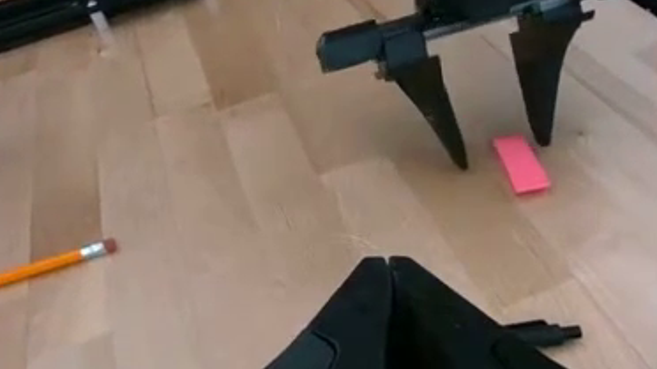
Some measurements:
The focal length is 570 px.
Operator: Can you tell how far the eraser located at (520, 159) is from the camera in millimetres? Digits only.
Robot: 344
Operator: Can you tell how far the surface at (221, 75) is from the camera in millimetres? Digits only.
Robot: 464
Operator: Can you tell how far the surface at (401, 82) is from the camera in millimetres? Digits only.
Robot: 320
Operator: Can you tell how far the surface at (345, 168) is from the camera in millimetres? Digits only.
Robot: 368
